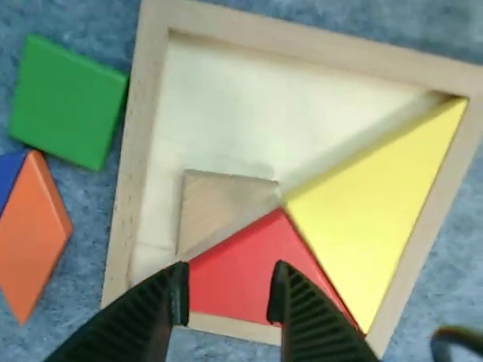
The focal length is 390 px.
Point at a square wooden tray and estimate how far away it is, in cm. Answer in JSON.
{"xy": [136, 165], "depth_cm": 14.1}
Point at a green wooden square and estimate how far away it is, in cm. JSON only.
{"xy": [67, 101], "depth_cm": 13.3}
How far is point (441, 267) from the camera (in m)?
0.160
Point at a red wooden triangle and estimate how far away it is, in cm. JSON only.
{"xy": [244, 270], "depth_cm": 15.2}
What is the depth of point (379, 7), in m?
0.130
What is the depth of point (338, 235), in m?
0.147
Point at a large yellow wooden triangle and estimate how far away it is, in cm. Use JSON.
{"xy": [370, 217], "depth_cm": 14.4}
